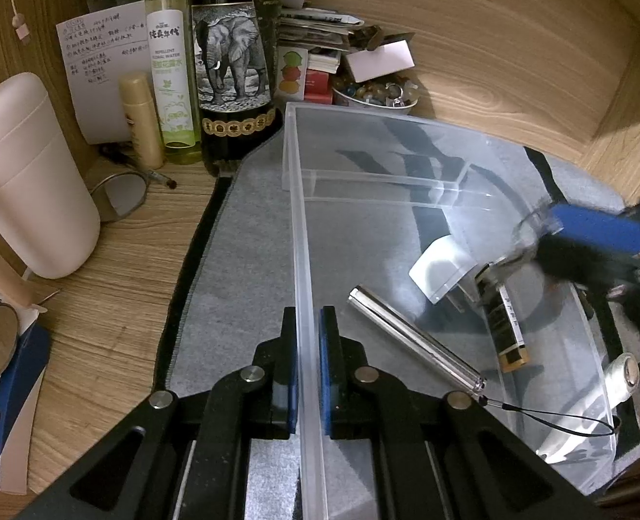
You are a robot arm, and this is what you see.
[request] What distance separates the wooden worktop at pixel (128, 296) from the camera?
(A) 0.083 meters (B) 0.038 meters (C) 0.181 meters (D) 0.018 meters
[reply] C
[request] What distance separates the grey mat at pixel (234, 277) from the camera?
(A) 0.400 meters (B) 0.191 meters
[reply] B
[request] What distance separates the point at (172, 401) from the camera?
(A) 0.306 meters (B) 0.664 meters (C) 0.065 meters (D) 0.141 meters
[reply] C
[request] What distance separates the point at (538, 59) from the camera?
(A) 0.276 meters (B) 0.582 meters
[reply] A
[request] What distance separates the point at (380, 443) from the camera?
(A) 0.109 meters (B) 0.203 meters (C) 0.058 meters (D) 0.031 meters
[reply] C
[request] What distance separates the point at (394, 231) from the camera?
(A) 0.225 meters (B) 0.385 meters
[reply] A
